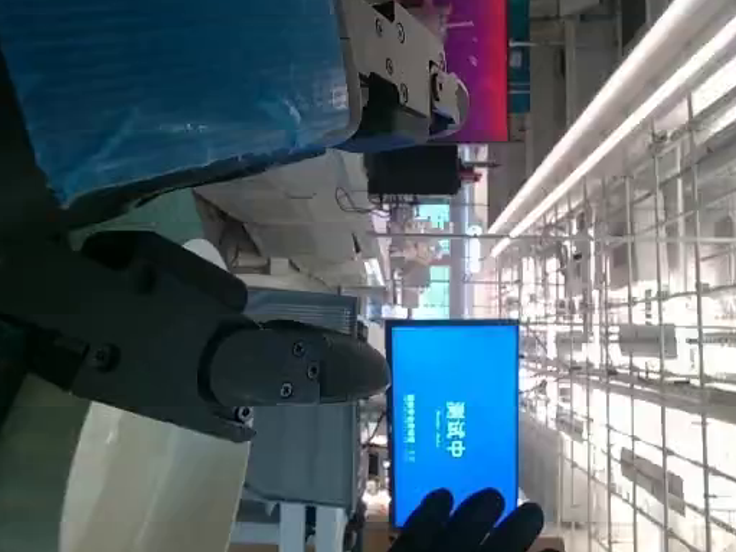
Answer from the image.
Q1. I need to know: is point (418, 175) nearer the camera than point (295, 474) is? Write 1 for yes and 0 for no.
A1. 0

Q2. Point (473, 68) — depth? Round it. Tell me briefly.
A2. Seen from the camera, point (473, 68) lies at a depth of 7 feet.

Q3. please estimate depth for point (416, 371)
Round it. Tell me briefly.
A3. From the viewpoint of this photo, point (416, 371) is 5 feet away.

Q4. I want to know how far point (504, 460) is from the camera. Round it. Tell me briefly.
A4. Point (504, 460) lies at roughly 5 feet from the camera.

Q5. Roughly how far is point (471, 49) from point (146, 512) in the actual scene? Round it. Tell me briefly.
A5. A straight line from point (471, 49) to point (146, 512) would be 6 feet long.

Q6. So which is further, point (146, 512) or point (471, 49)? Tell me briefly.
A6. Comparing point (146, 512) with point (471, 49), the object at greater depth is point (471, 49).

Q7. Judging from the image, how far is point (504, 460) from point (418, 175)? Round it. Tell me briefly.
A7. Measured in 3D, the distance from point (504, 460) to point (418, 175) is 4 feet.

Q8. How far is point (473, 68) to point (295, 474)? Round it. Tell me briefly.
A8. Point (295, 474) lies at a distance from point (473, 68) of about 5 feet.

